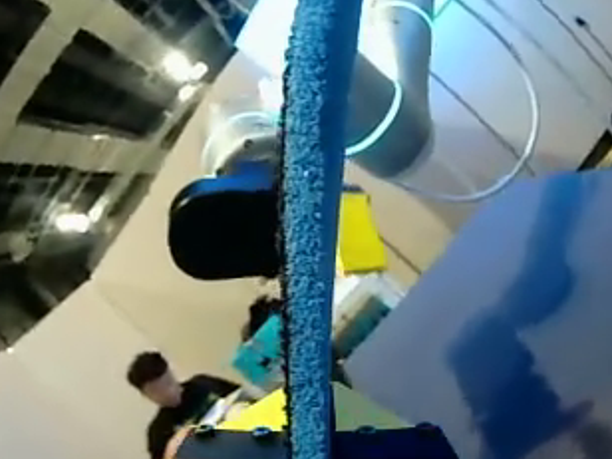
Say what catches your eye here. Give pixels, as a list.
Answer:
- insole [316,136]

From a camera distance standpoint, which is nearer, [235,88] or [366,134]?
[366,134]

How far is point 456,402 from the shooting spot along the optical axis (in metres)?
0.483

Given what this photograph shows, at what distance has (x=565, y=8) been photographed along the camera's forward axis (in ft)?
5.773

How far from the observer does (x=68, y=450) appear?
5.880 ft

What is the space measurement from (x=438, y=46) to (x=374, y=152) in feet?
6.022

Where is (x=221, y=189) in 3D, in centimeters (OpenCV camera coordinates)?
(-5.4, -2.5, 26.4)

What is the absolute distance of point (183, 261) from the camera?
0.906 feet

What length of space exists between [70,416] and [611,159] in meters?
3.351

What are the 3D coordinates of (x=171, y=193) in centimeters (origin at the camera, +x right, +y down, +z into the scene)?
(-78.0, -20.6, 235.5)

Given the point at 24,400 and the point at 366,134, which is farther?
the point at 24,400

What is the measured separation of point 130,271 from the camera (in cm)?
253.8

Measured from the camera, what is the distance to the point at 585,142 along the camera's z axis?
1.908 meters

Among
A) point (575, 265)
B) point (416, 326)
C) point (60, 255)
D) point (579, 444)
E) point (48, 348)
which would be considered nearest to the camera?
point (579, 444)

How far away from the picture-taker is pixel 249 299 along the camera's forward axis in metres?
2.411

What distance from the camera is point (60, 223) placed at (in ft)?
17.740

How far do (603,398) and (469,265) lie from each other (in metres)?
0.500

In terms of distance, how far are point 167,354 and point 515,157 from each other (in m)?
2.416
